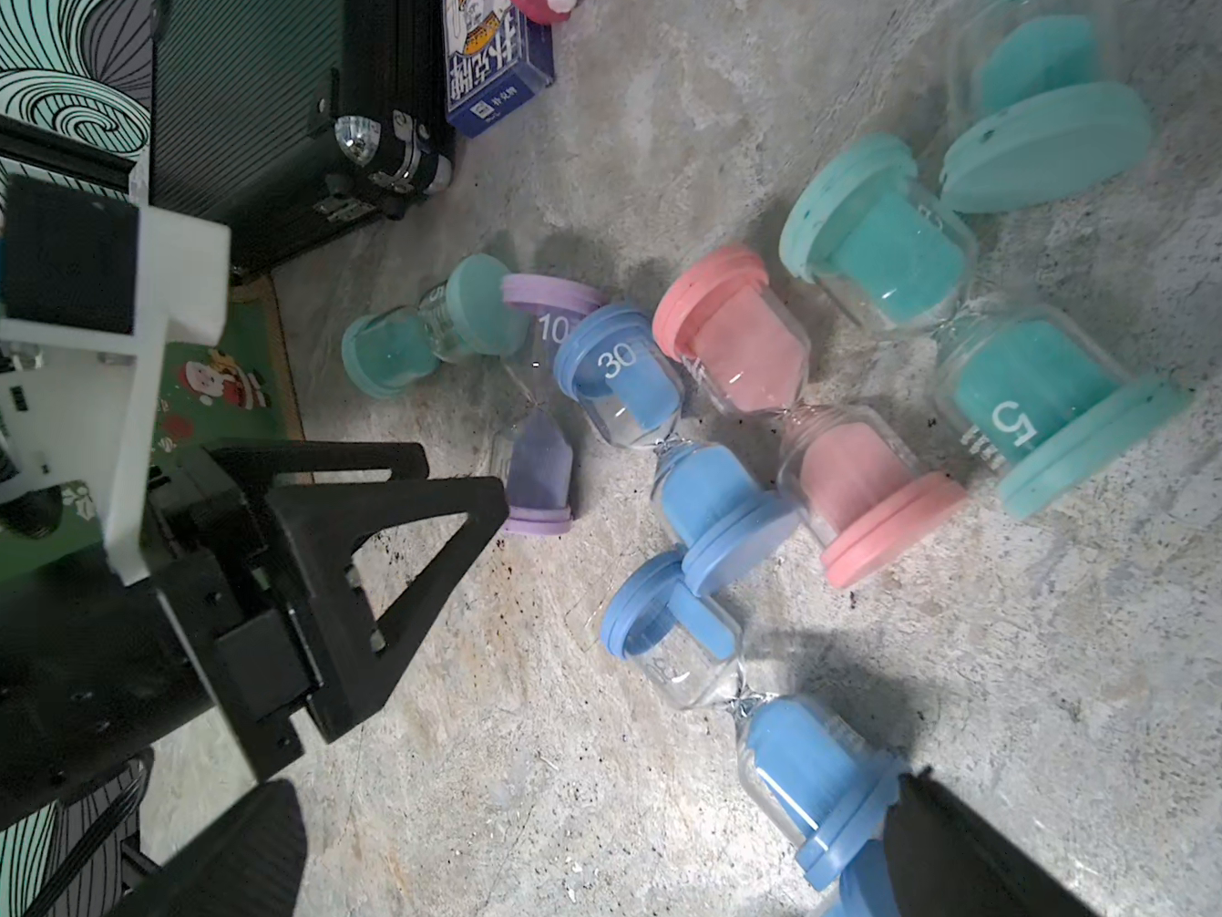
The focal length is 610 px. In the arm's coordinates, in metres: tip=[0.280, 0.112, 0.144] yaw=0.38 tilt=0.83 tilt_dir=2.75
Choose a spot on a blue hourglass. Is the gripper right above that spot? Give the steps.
Blue hourglass: at (814, 779)
Where the gripper would land: (846, 653)
Offset right in the image ≈ -0.002 m
Offset up in the image ≈ -0.029 m
Image right, in the arm's axes = (cos(yaw), sin(yaw)) = (cos(0.38), sin(0.38)) = (0.929, 0.371)
Image up, in the arm's axes = (-sin(yaw), cos(yaw)) = (-0.371, 0.929)
Move = offset right × image right + offset up × image up = -0.002 × (0.929, 0.371) + (-0.029) × (-0.371, 0.929) = (0.009, -0.028) m
Target = tip + move = (0.280, 0.112) + (0.009, -0.028) = (0.289, 0.084) m
Length of the move = √(0.009² + (-0.028)²) = 0.029 m
Lined up (within 0.02 m)? 0.029 ≥ 0.02, so no
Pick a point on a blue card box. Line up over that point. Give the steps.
Blue card box: at (492, 50)
Where the gripper would land: (846, 653)
Offset right in the image ≈ -0.150 m
Offset up in the image ≈ 0.255 m
Image right, in the arm's axes = (cos(yaw), sin(yaw)) = (cos(0.38), sin(0.38)) = (0.929, 0.371)
Image up, in the arm's axes = (-sin(yaw), cos(yaw)) = (-0.371, 0.929)
Move = offset right × image right + offset up × image up = -0.150 × (0.929, 0.371) + 0.255 × (-0.371, 0.929) = (-0.234, 0.181) m
Target = tip + move = (0.280, 0.112) + (-0.234, 0.181) = (0.046, 0.293) m
Length of the move = √((-0.234)² + 0.181²) = 0.296 m
Lined up to begin with (within 0.02 m)? 0.296 ≥ 0.02, so no
